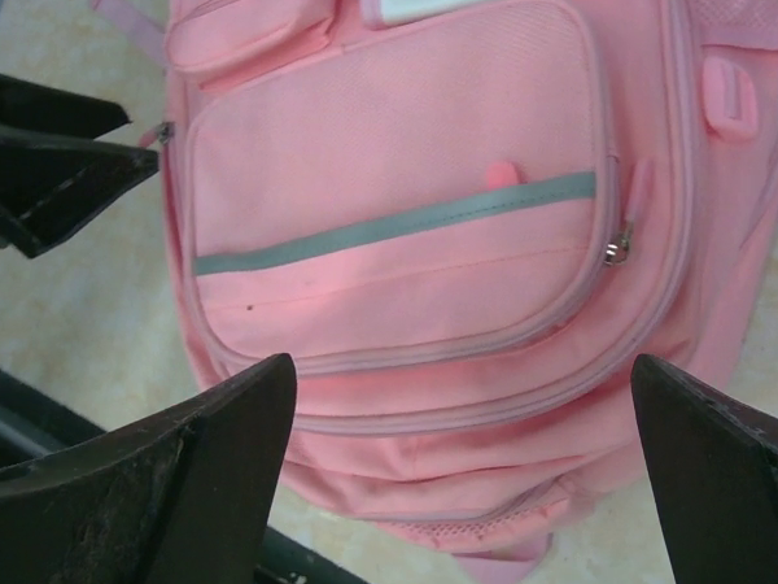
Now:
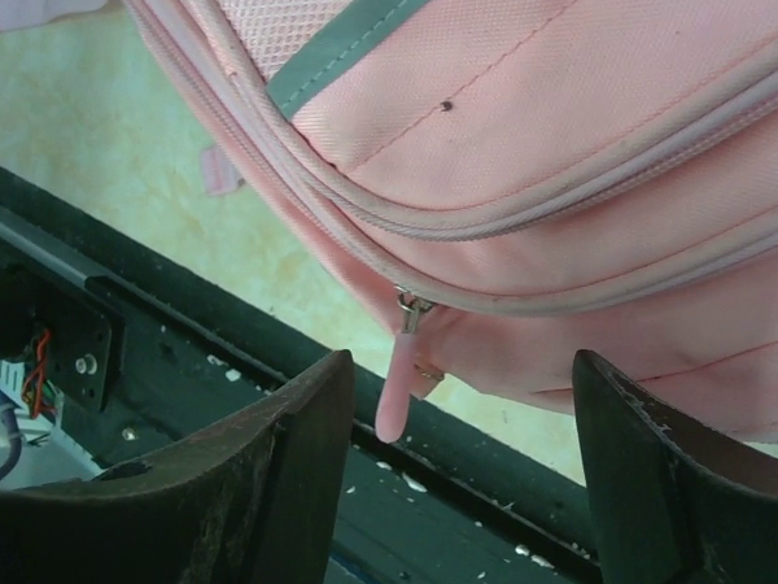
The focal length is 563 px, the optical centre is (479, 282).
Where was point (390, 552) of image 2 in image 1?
out of view
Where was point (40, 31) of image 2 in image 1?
[54, 270]
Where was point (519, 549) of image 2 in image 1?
out of view
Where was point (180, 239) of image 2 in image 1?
hidden
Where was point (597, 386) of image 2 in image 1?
on the gripper
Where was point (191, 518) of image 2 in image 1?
on the gripper
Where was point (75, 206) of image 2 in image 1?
[58, 401]
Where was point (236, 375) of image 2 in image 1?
hidden
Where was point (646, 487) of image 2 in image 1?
on the gripper
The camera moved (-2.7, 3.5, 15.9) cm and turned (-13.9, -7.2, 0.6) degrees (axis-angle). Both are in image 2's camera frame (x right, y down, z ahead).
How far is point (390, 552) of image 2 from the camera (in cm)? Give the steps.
Match in image 1: out of view, so can't triangulate
Depth ≈ 27.4 cm
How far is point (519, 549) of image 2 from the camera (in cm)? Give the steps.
Match in image 1: out of view, so can't triangulate
Depth ≈ 24.3 cm
